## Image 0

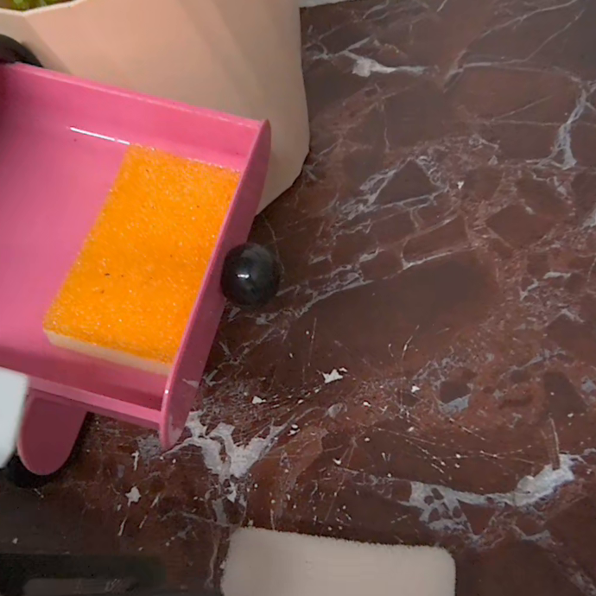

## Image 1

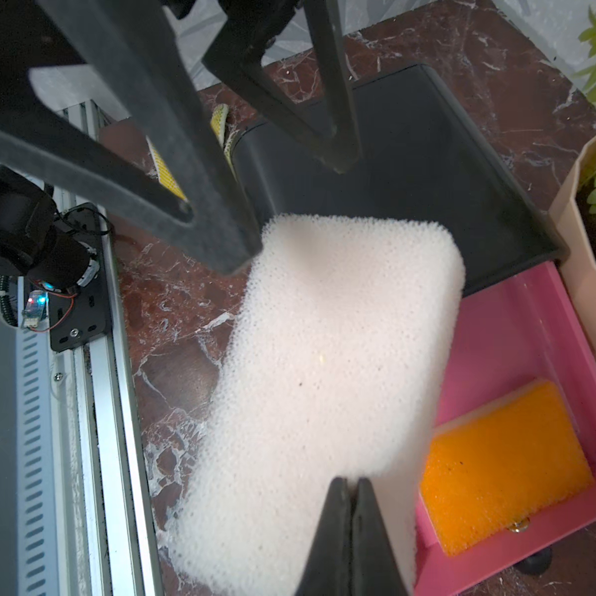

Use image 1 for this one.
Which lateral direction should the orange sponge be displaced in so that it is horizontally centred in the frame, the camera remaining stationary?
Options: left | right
left
